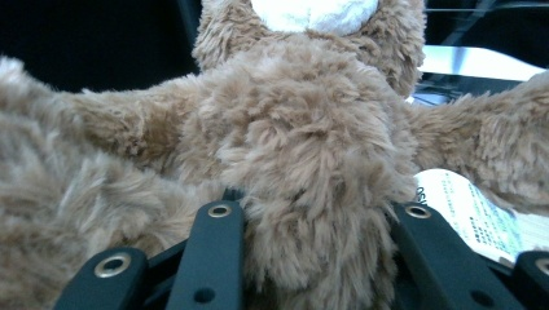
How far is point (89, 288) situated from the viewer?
5.1 centimetres

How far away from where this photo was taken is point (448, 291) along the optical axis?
0.164 feet

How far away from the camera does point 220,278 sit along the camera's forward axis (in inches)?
2.10

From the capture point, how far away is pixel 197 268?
5.6cm

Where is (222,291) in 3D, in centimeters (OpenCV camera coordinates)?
(-0.9, 2.5, 5.1)

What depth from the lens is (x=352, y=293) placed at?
2.72 inches

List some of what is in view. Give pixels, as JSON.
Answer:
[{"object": "white printed label", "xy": [481, 224]}, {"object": "bear", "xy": [304, 160]}]

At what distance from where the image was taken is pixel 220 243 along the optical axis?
2.47 inches

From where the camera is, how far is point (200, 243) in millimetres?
63

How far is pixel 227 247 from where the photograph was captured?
0.202ft

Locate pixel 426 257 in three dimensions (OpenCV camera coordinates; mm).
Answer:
(32, 22, 58)
